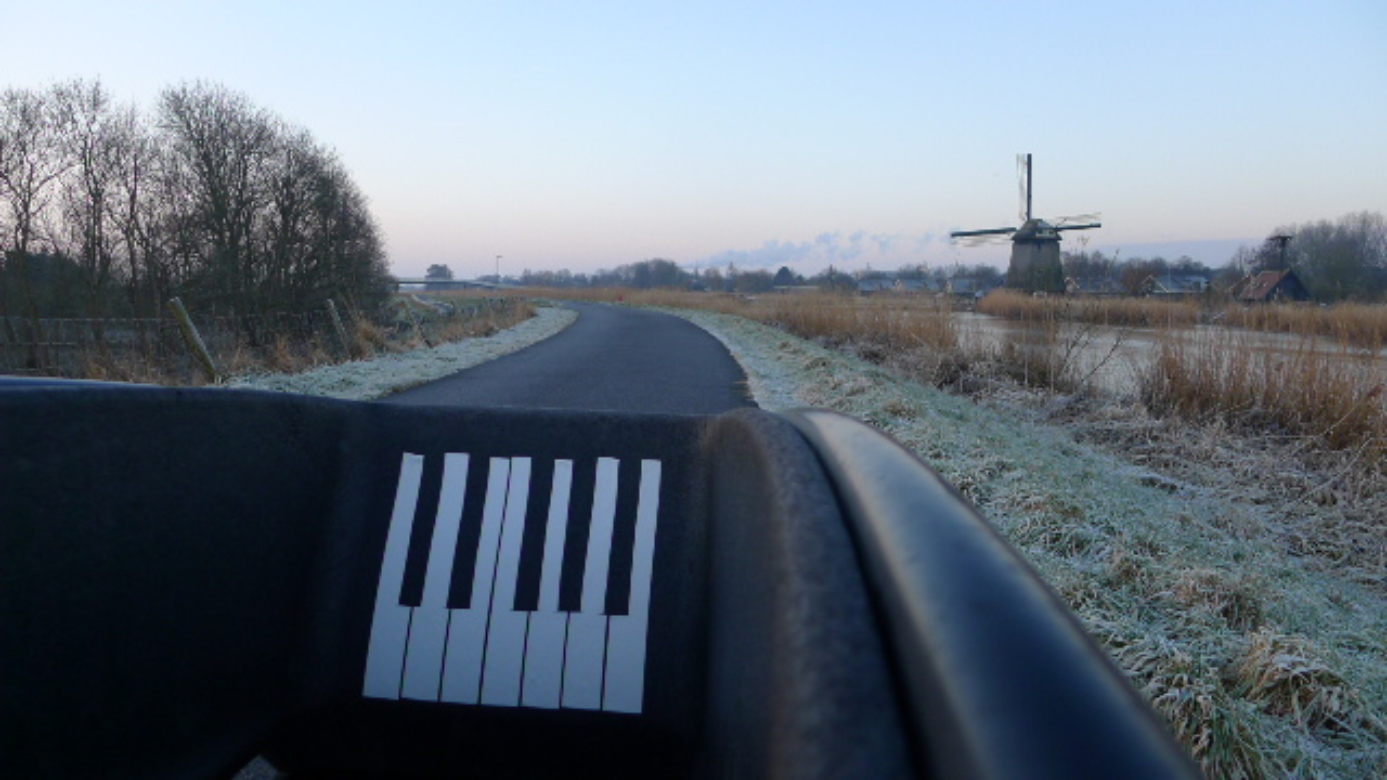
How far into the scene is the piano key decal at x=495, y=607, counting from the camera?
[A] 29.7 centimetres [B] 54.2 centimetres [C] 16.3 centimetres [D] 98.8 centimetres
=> B
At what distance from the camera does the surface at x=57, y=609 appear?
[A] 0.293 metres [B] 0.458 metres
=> B
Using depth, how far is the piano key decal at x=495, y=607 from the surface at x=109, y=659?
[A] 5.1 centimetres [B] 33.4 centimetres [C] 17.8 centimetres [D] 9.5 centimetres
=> C
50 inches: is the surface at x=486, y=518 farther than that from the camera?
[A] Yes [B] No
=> B
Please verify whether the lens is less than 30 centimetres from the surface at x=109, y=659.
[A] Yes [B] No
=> B
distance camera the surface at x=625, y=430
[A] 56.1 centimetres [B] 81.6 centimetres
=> A
